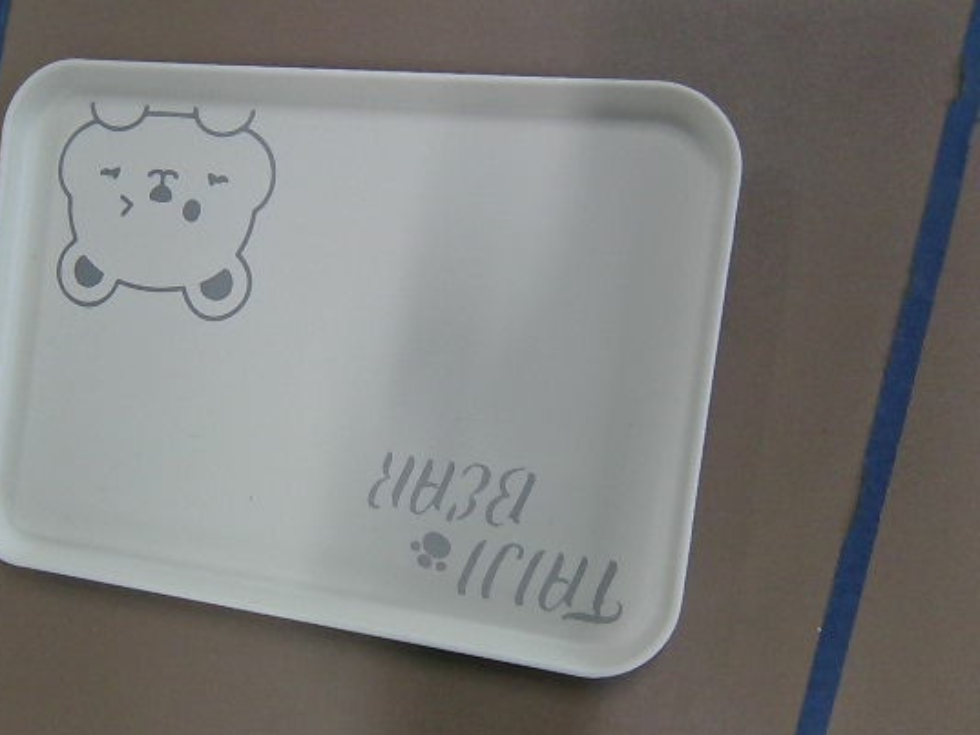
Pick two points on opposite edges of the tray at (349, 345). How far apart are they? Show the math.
Actual size: about 22.4 cm
Edges: (307, 621), (382, 73)
Size in the image = sqrt((382 - 307)^2 + (621 - 73)^2) = 553 px
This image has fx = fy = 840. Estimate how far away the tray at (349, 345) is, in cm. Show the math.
Distance from the camera = focal length * actual size / size in the image = 840 * 22.4 / 553 = 34.0 cm
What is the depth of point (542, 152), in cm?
32.8
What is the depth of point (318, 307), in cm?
35.0
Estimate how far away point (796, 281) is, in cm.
30.8
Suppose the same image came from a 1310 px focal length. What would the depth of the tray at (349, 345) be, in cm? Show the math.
Distance from the camera = focal length * actual size / size in the image = 1310 * 22.4 / 553 = 53.1 cm
